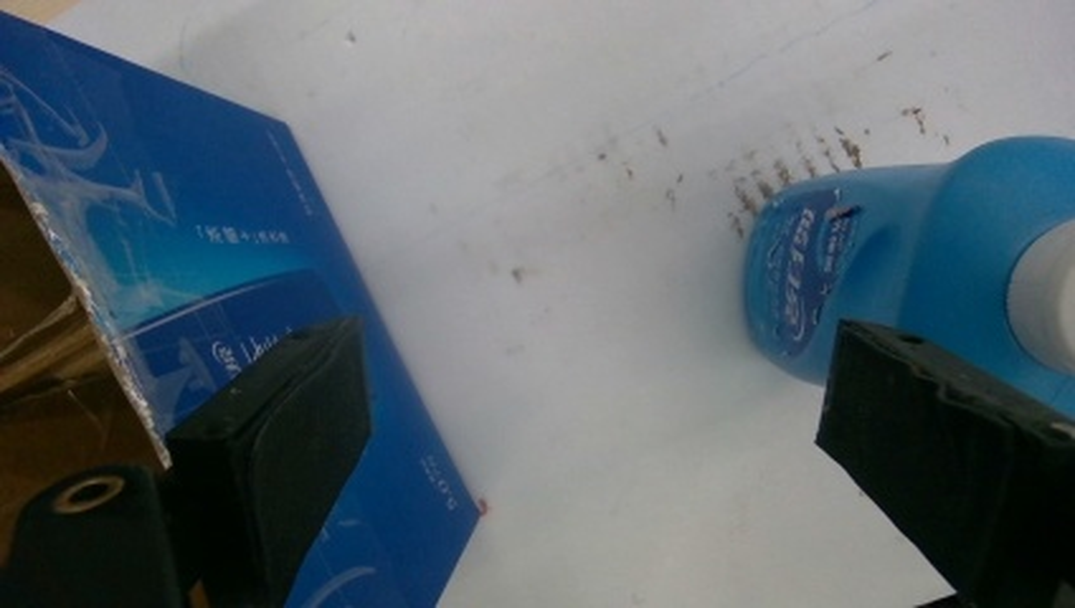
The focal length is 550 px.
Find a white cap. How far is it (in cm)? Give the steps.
Pixel: (1043, 277)
Edge pixels: (1040, 236), (1040, 361)
Size in pixels = 361 - 236 = 125 px
Actual size ≈ 2.5 cm
Depth = focal length * actual size / size in pixels = 550 * 2.5 / 125 = 11.0 cm
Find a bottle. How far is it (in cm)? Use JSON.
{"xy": [924, 247], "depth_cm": 12.9}
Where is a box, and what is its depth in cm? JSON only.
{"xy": [158, 188], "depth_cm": 18.3}
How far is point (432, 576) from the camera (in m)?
0.238
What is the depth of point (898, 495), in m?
0.080
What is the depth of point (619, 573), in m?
0.309
